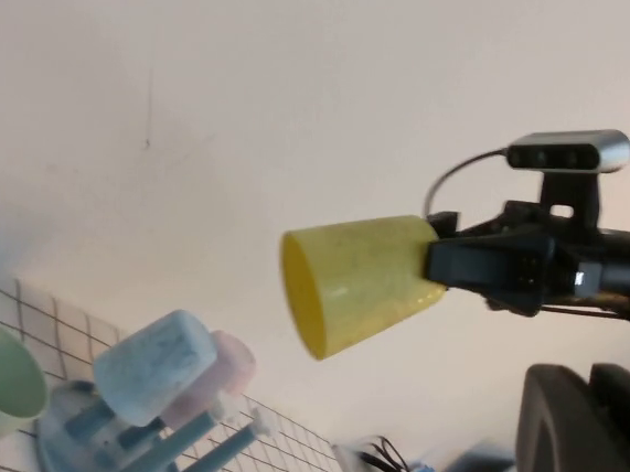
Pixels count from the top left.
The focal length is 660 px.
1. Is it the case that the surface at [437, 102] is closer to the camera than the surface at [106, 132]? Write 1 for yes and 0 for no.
0
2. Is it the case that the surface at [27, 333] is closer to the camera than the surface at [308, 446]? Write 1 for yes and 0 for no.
1
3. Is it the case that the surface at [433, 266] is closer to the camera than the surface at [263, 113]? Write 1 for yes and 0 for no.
1
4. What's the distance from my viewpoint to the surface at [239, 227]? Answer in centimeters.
78.2 centimeters
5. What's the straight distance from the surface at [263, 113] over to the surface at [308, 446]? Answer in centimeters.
66.9 centimeters
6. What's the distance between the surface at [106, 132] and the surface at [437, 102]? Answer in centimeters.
35.9 centimeters
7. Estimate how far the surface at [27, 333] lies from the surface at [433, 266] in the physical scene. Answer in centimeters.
46.4 centimeters
